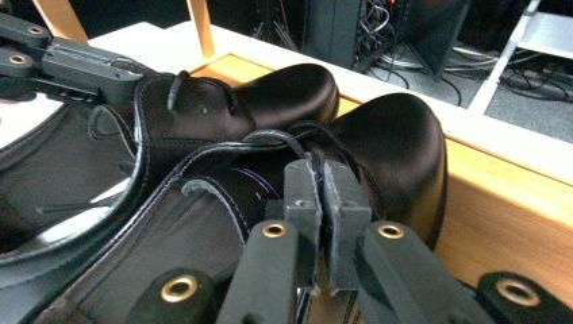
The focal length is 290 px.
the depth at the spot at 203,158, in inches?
4.6 inches

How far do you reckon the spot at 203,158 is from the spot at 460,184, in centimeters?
20.5 centimeters

